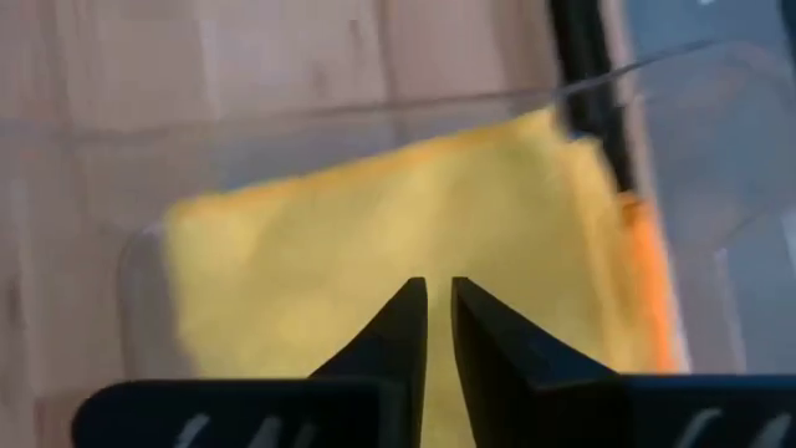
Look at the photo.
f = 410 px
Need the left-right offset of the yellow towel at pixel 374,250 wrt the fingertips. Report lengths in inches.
left by 0.9
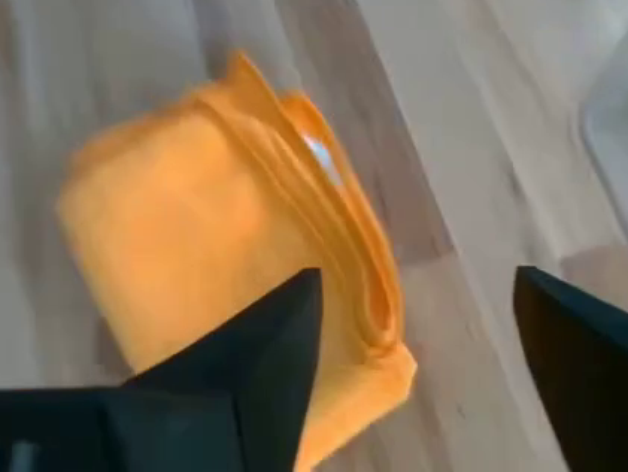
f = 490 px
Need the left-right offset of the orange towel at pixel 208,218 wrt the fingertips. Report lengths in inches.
left by 3.2
